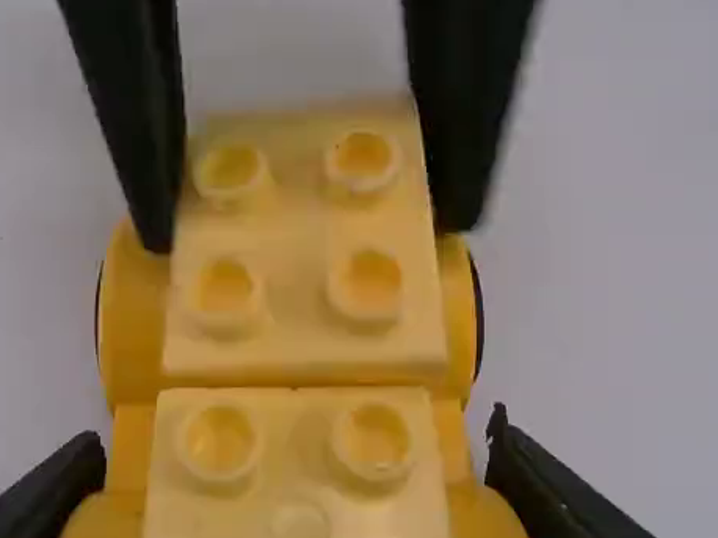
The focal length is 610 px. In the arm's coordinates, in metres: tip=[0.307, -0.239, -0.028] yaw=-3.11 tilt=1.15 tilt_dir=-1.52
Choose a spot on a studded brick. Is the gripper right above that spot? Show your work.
Studded brick: at (306, 237)
Going straight down, the gripper lands at: (298, 463)
Offset right in the image: about 0.002 m
Offset up in the image: about 0.014 m
Image right, in the arm's axes = (cos(yaw), sin(yaw)) = (cos(-3.11), sin(-3.11)) = (-1.000, -0.032)
Image up, in the arm's axes = (-sin(yaw), cos(yaw)) = (0.032, -1.000)
Move = offset right * image right + offset up * image up = 0.002 * (-1.000, -0.032) + 0.014 * (0.032, -1.000) = (-0.002, -0.014) m
New position = tip + move = (0.307, -0.239) + (-0.002, -0.014) = (0.305, -0.253) m
Distance to move = sqrt((-0.002)^2 + (-0.014)^2) = 0.014 m
Lined up (within 0.02 m)? 0.014 < 0.02, so yes
